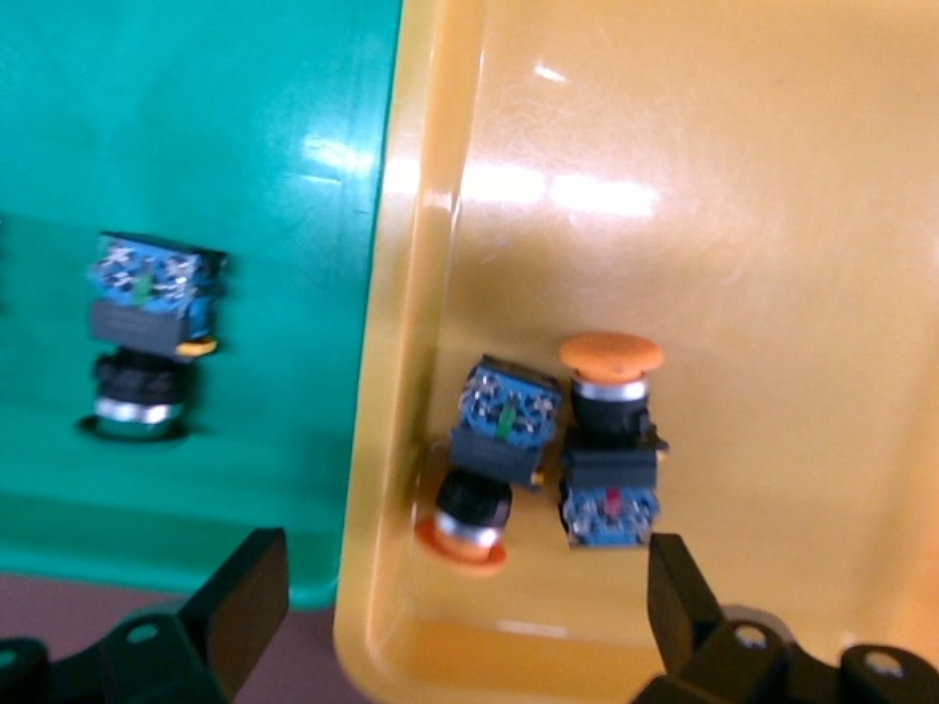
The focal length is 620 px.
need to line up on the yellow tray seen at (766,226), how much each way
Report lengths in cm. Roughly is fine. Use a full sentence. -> For the TCP to aim directly at the yellow tray seen at (766,226), the required in-plane correction is 11 centimetres right and 9 centimetres up.
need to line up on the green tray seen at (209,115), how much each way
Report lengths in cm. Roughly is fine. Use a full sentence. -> For the TCP to aim directly at the green tray seen at (209,115), the required in-plane correction is 10 centimetres left and 13 centimetres up.
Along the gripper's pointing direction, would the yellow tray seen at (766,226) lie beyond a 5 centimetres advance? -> Yes.
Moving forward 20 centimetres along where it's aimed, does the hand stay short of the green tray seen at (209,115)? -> No.
